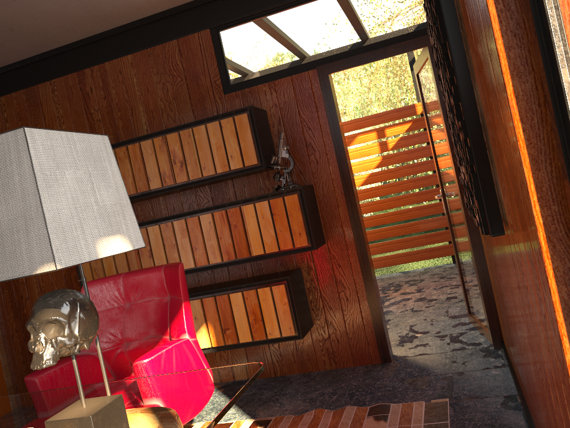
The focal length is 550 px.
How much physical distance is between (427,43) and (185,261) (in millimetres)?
1998

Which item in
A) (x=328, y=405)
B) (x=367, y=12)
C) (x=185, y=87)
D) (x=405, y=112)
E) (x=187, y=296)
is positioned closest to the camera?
(x=187, y=296)

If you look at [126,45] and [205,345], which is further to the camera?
[126,45]

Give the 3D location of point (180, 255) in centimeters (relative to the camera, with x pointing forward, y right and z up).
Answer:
(350, -66, -26)

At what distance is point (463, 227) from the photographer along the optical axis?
11.6 feet

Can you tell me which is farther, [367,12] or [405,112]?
[405,112]

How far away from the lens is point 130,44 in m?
3.83

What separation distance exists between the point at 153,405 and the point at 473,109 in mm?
1231

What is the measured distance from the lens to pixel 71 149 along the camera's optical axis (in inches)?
44.8

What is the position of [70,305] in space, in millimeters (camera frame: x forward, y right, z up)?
(1181, -458, -195)

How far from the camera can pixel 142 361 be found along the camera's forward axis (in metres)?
2.11

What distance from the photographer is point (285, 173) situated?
339 cm

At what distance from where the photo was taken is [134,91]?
3.85 meters

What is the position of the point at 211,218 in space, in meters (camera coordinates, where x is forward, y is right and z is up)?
(3.42, -0.46, -0.03)

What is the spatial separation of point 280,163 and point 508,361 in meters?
1.71

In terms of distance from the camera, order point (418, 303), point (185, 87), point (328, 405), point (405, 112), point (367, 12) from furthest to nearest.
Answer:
point (405, 112), point (418, 303), point (185, 87), point (367, 12), point (328, 405)

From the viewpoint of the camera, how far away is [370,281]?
11.5 feet

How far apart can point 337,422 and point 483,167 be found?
171cm

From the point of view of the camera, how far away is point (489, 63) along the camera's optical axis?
3.80ft

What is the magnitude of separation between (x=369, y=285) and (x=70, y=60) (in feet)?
8.66

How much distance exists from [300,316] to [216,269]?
73 cm

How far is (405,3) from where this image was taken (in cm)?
334
